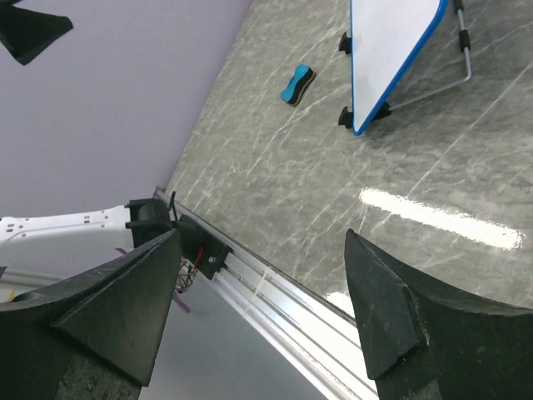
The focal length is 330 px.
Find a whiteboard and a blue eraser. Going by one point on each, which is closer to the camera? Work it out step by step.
Whiteboard: pixel (391, 29), depth ≈ 36.5 cm
Blue eraser: pixel (304, 75), depth ≈ 57.8 cm
Compare the depths: 36.5 < 57.8
Closer to the camera: whiteboard
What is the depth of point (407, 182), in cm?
39.8
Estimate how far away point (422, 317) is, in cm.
7.0
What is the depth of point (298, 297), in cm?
45.4
